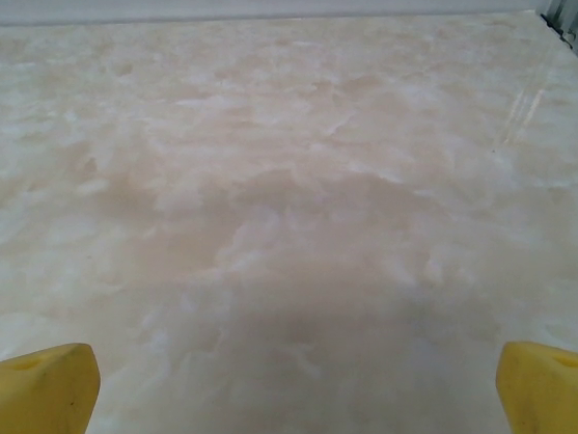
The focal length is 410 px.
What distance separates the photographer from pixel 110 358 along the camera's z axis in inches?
6.96

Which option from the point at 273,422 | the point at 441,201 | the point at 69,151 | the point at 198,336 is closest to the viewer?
the point at 273,422

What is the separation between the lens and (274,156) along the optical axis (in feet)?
0.84

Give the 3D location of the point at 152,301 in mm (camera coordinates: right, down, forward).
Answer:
(-65, 40, 194)

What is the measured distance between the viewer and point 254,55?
336mm

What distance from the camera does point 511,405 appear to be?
3.52 inches

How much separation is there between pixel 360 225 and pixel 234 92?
0.484 feet

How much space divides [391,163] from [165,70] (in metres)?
0.20

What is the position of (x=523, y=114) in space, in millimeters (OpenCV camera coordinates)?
(165, -72, 280)

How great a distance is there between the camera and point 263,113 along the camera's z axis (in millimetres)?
284

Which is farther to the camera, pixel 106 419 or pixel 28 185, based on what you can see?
pixel 28 185

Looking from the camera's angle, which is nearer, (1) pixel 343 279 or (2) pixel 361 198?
(1) pixel 343 279

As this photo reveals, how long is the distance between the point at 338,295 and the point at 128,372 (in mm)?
98

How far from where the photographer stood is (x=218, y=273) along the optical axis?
0.20m

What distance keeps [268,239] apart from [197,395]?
0.08 m

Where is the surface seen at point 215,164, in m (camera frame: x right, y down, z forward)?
(-0.045, -0.032, 0.252)

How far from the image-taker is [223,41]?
35.3 cm

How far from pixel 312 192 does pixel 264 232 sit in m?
0.04

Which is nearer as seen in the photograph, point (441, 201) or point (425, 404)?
point (425, 404)

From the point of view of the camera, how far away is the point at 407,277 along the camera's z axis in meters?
0.20

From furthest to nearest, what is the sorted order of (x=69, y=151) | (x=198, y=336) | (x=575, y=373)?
(x=69, y=151) > (x=198, y=336) > (x=575, y=373)

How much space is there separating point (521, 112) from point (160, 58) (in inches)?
11.10

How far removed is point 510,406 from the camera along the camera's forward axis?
90 mm
